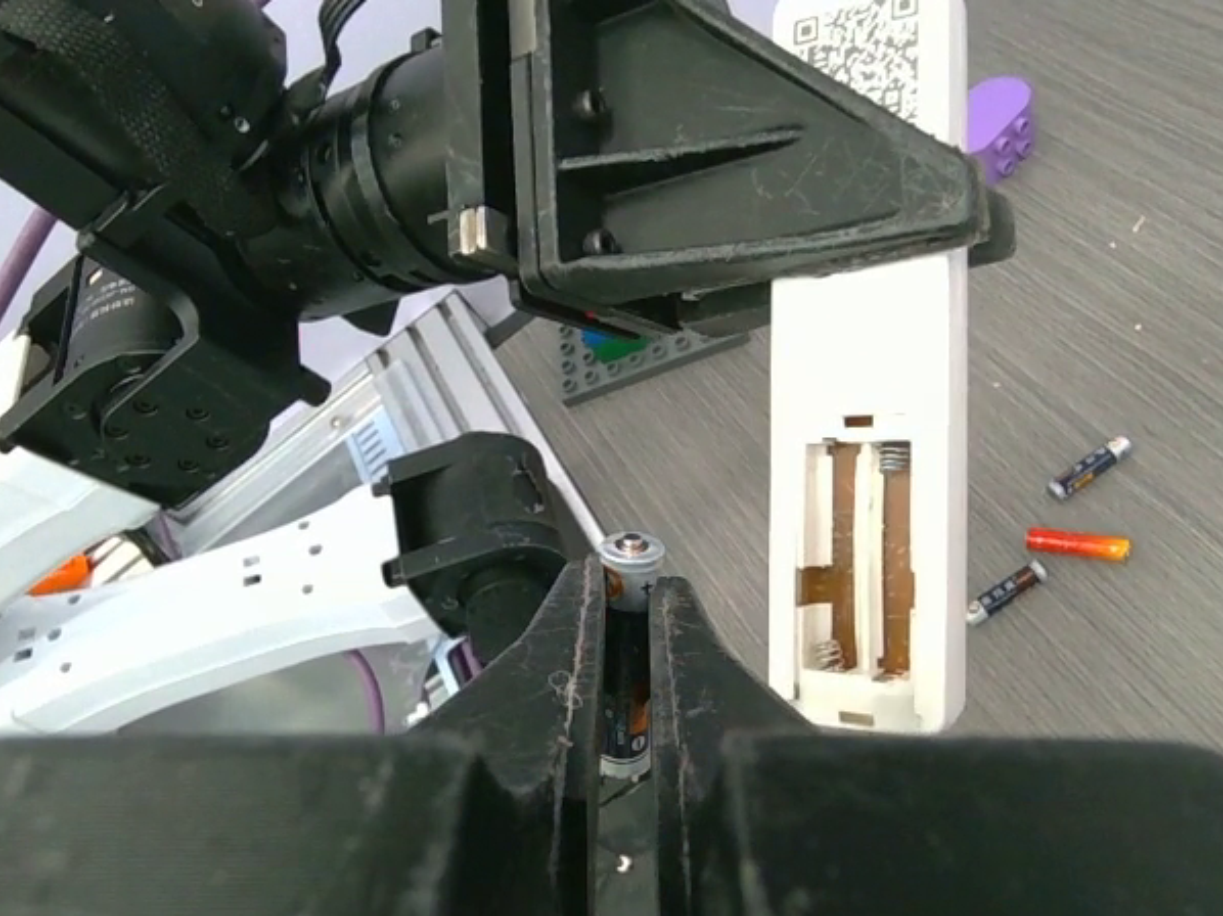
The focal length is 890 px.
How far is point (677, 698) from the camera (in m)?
0.09
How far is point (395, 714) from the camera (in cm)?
52.2
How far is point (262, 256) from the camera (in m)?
0.24
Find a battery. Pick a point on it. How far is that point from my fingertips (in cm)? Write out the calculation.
Where the fingertips would meet: pixel (629, 594), depth ≈ 14.9 cm
Battery: pixel (1115, 450), depth ≈ 41.3 cm
Forward = object depth - fingertip depth = 41.3 - 14.9 = 26.4 cm
Right of the fingertips ≈ 22.3 cm
Down from the fingertips ≈ -3.7 cm
Distance = √(forward² + right² + down²) = √(26.4² + 22.3² + (-3.7)²) = 34.8 cm
